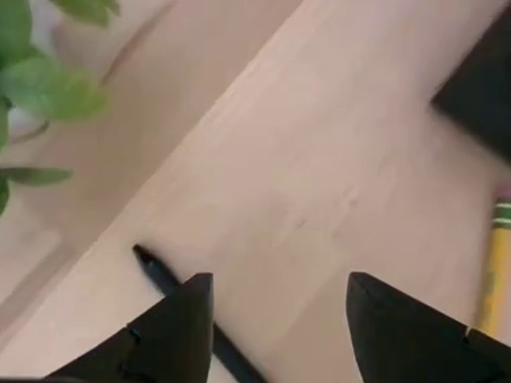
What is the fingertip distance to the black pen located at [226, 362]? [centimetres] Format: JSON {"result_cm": 9.6}
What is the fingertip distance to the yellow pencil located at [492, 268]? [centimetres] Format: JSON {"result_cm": 13.6}
